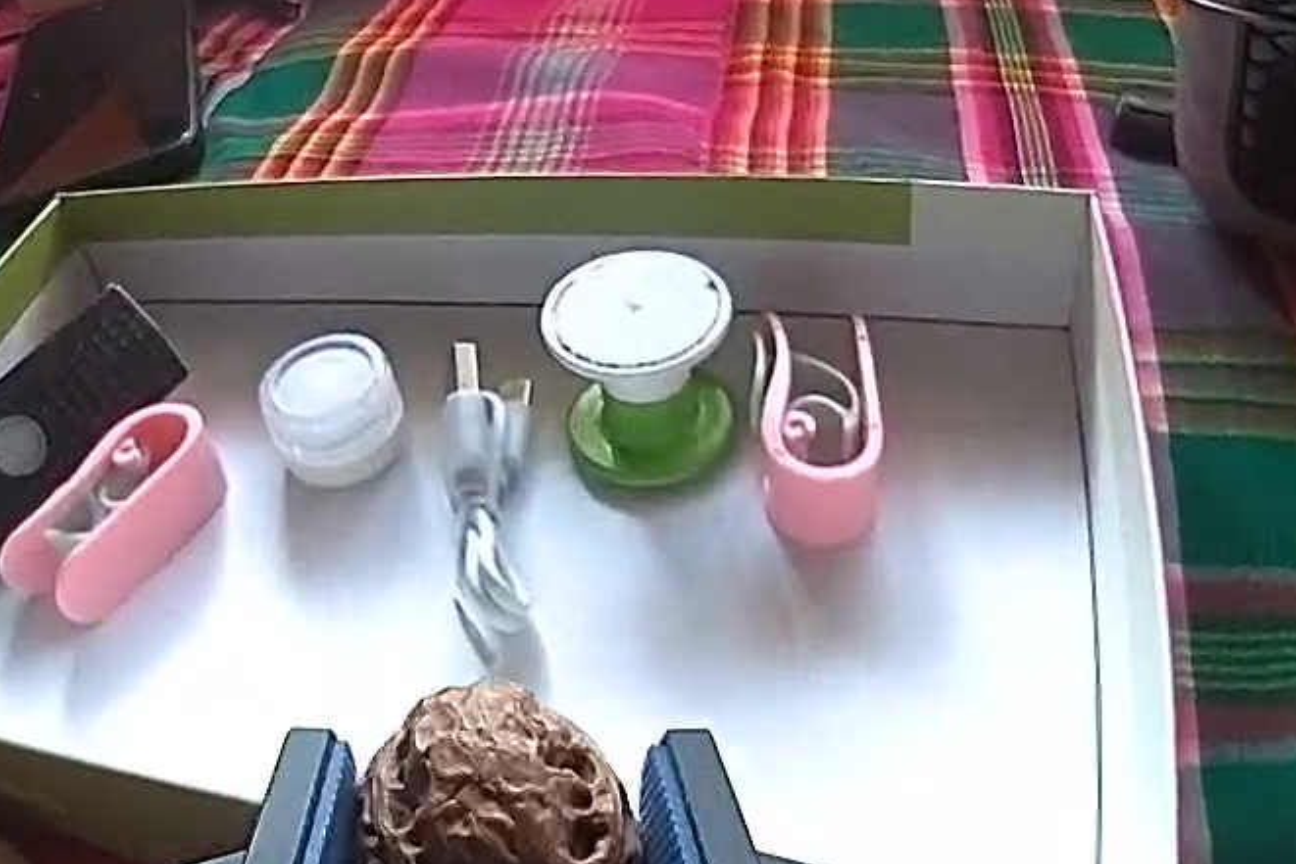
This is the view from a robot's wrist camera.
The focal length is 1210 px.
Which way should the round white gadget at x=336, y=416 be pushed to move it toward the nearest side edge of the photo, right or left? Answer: Left
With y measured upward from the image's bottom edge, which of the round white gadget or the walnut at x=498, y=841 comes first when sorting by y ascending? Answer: The walnut
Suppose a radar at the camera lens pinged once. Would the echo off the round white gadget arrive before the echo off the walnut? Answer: No
